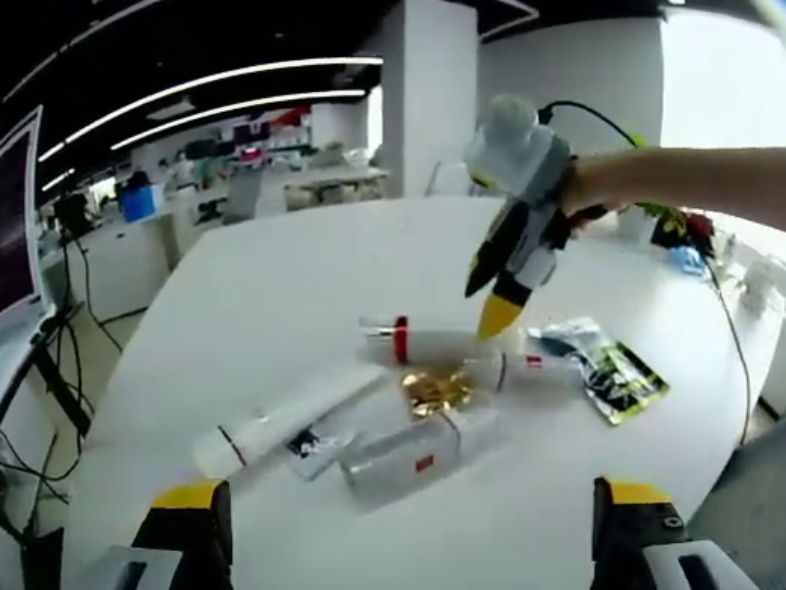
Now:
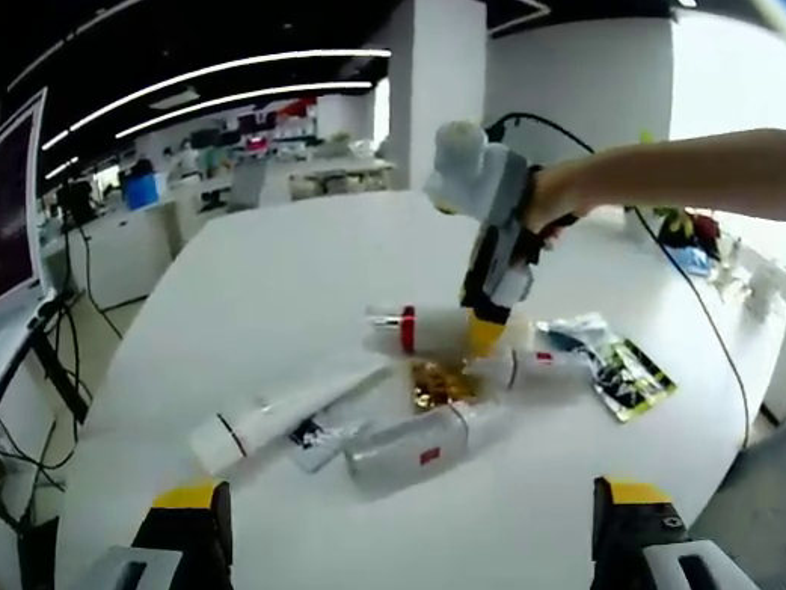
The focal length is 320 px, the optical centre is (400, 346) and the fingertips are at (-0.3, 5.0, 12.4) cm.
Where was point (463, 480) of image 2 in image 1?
[459, 486]
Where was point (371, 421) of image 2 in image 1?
[366, 431]
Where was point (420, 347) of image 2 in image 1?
[413, 357]
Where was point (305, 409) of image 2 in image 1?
[302, 419]
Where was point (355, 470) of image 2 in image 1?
[353, 481]
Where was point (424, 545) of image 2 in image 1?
[420, 550]
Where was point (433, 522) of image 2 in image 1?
[429, 528]
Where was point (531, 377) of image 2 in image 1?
[522, 382]
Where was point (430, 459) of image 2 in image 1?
[425, 466]
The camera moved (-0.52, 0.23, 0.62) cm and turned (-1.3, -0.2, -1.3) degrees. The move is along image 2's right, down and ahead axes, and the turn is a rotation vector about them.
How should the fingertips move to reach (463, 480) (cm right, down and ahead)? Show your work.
Match in image 1: (459, 486)
Lens distortion: small
Without the rotation = (459, 486) rotated by (1.3, 0.2, 1.3) degrees = (457, 479)
Shift in x = 457 − 463 = -6 px, too small to triangulate
Depth ≈ 20.4 cm
Right of the camera ≈ 4.4 cm
Down from the camera ≈ 9.2 cm
From the fingertips = (right, down, depth) − fingertips = (4.4, 9.2, 20.4) − (-0.3, 5.0, 12.4) = (4.7, 4.2, 8.0) cm
Would the fingertips close on that exact spot? no
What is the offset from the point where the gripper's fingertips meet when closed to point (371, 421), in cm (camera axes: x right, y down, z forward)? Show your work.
Match in image 1: (366, 431)
Lens distortion: small
Without the rotation = (366, 431) rotated by (1.3, 0.2, 1.3) degrees = (365, 422)
Shift in x = 365 − 371 = -6 px, too small to triangulate
Depth ≈ 24.7 cm
Right of the camera = (x − centre x) × depth ÷ focal length = (371 − 400) × 24.7 ÷ 320 = -2.2 cm
Down from the camera = (y − centre y) × depth ÷ focal length = (421 − 346) × 24.7 ÷ 320 = 5.8 cm
From the fingertips = (right, down, depth) − fingertips = (-2.2, 5.8, 24.7) − (-0.3, 5.0, 12.4) = (-1.9, 0.8, 12.3) cm
Would the fingertips close on that exact spot? no
